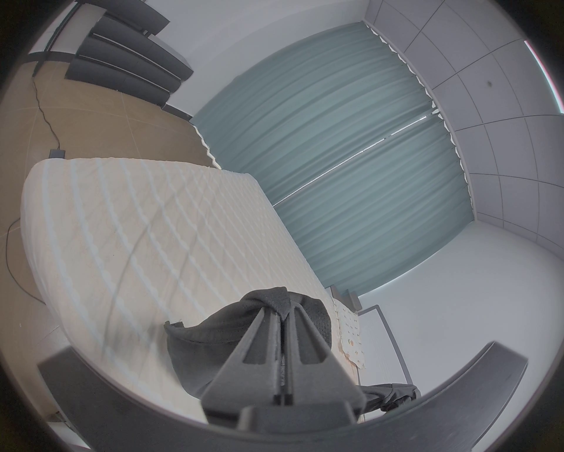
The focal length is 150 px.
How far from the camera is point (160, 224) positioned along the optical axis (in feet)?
1.15

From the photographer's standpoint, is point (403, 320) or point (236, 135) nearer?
point (403, 320)

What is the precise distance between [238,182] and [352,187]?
48.00 inches

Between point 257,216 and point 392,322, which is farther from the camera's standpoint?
point 392,322

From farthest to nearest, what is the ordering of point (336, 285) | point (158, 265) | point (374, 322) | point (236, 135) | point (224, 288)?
point (336, 285)
point (236, 135)
point (374, 322)
point (224, 288)
point (158, 265)

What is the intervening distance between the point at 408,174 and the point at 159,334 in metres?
2.24

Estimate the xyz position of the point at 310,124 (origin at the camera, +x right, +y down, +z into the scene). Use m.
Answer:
(0.324, -1.103, 1.465)

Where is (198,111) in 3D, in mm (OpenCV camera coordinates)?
(-1114, -1532, 1588)

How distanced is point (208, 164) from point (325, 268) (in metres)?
1.93

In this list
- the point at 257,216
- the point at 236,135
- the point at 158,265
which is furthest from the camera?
the point at 236,135

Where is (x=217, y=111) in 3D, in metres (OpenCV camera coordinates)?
(-0.809, -1.445, 1.563)

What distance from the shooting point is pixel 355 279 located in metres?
1.86

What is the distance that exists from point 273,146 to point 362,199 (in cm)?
116.0

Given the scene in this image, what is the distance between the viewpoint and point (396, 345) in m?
0.97

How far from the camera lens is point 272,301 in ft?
0.26

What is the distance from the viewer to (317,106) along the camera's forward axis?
1.39 metres

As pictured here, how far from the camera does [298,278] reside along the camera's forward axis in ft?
3.46

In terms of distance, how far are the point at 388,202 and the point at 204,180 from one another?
1827 millimetres

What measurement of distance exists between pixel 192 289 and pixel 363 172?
5.854 ft

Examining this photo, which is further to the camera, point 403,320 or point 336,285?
point 336,285

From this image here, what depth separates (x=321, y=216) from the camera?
171.1 centimetres

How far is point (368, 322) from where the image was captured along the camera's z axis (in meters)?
1.40

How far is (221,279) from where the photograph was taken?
1.488 ft
